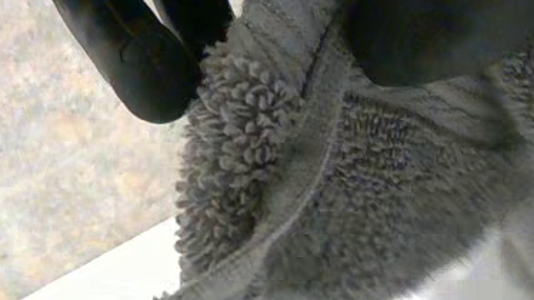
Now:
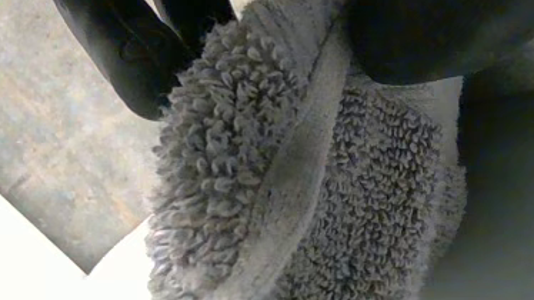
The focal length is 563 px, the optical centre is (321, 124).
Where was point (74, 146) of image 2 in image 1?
out of view
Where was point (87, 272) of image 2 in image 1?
out of view
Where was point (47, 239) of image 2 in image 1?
out of view
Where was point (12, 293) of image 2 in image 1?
out of view
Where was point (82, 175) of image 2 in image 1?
out of view
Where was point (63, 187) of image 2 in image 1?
out of view
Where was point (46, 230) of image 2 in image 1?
out of view
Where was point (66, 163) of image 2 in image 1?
out of view
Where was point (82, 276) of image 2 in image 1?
out of view
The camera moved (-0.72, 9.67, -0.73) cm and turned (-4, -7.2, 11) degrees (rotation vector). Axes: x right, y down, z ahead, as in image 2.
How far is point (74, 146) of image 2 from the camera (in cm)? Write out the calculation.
Same point in image 1: out of view, so can't triangulate
Depth ≈ 68.0 cm
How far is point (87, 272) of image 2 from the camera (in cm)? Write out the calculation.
Same point in image 1: out of view, so can't triangulate
Depth ≈ 70.9 cm
